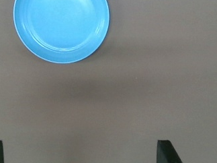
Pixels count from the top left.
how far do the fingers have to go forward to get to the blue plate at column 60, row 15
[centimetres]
39.4 centimeters
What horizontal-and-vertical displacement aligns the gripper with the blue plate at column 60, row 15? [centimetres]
6.8 centimeters left, 9.6 centimeters up
